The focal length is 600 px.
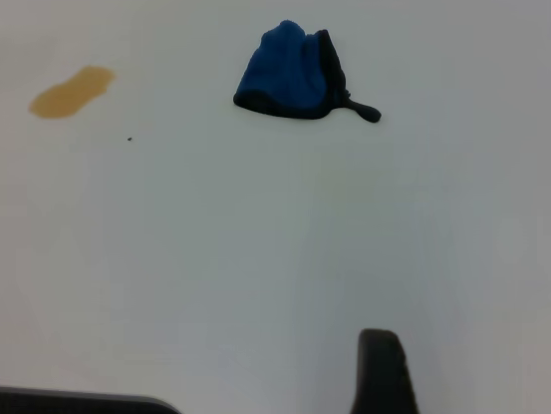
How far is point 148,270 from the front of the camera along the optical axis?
0.523 metres

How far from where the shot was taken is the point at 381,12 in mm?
694

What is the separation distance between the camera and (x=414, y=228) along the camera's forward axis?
21.33 inches

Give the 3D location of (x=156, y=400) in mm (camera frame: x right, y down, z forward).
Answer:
(-91, 148, 466)

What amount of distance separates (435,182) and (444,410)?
209 millimetres

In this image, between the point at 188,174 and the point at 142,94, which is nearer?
the point at 188,174

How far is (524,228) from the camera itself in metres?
0.541

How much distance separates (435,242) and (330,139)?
0.146m

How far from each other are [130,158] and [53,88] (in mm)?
128

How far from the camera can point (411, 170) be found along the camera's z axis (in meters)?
0.577

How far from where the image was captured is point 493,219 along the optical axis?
546 millimetres

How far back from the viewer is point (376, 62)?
0.652 m

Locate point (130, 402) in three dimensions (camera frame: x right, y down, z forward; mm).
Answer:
(-111, 150, 468)

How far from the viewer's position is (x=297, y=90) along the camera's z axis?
0.616 meters

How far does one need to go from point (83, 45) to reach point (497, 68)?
1.468 feet

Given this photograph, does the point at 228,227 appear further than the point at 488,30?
No

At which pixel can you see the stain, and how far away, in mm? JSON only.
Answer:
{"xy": [71, 92], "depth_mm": 633}

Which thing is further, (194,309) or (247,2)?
(247,2)

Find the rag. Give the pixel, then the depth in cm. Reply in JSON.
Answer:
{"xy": [288, 77], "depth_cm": 62.2}
